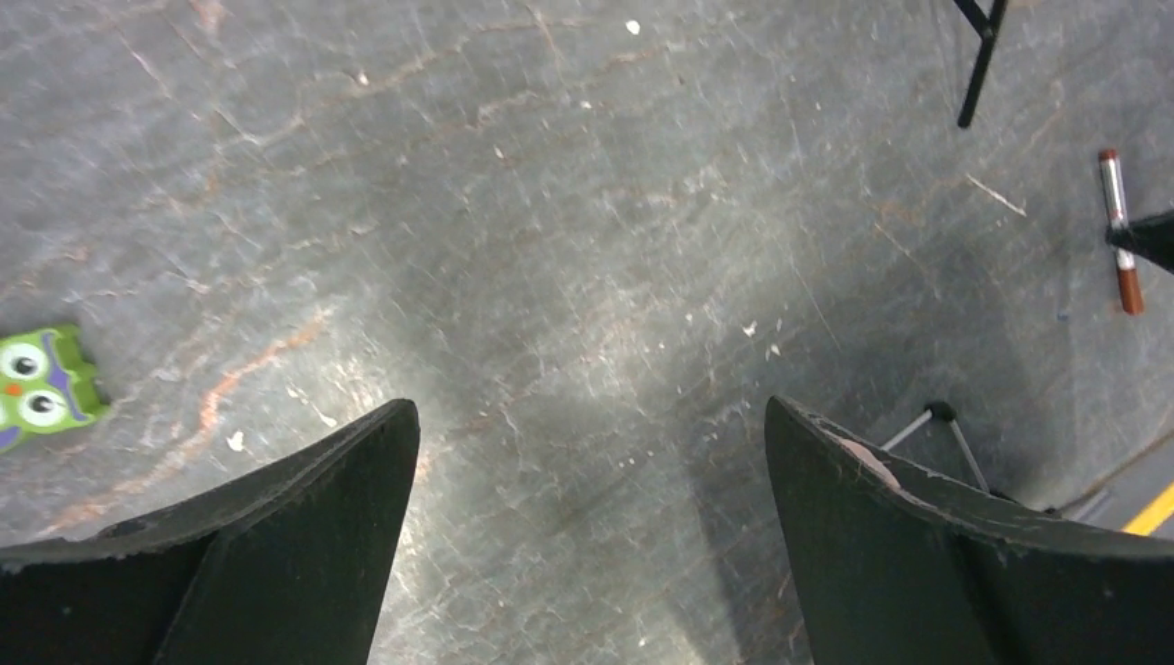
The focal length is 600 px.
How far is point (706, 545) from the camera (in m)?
0.416
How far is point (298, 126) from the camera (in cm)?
30.9
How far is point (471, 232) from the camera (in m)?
0.341
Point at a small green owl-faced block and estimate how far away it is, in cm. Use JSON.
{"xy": [43, 381], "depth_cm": 27.6}
